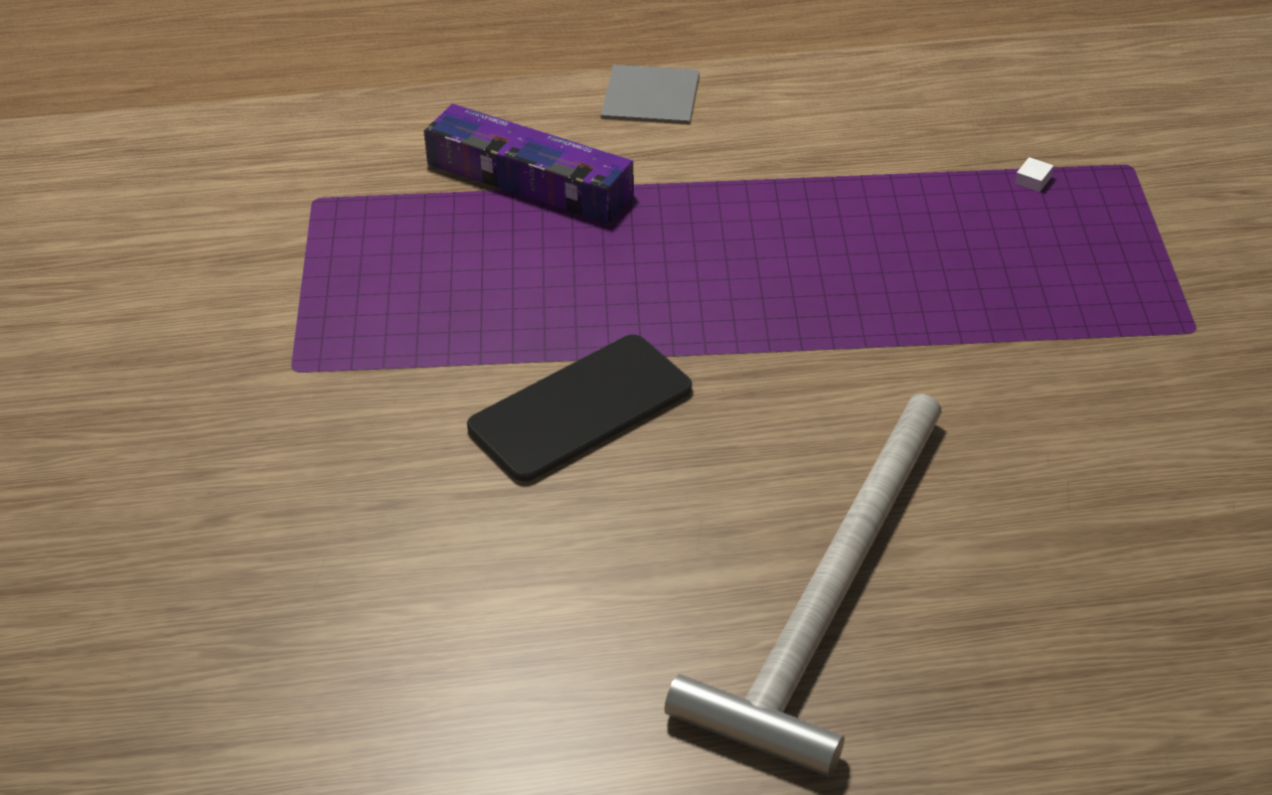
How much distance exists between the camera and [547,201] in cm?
156.7

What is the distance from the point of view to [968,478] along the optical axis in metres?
1.336

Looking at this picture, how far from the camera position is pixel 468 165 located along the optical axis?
1.586 meters

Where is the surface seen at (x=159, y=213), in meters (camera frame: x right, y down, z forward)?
(-0.396, -0.153, 1.570)

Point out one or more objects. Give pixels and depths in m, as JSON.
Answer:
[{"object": "phone", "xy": [578, 406], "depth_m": 1.383}, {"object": "block", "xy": [1033, 174], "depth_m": 1.569}]

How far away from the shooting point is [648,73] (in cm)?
169.9

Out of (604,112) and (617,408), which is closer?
(617,408)

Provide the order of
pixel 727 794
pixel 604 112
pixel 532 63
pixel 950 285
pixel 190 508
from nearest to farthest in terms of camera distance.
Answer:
pixel 727 794
pixel 190 508
pixel 950 285
pixel 604 112
pixel 532 63

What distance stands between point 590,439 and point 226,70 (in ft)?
6.431

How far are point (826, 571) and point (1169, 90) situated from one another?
2.216 feet

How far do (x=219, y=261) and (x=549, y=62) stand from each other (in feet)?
5.476

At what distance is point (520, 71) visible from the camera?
310.3cm

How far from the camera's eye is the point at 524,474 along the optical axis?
1.335 meters

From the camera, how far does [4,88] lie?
3.090 metres

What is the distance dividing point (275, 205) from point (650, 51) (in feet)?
5.413

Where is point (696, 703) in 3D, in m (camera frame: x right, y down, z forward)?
(0.037, 0.189, 1.169)

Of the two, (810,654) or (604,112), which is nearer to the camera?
(810,654)

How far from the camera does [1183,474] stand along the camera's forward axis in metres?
1.336
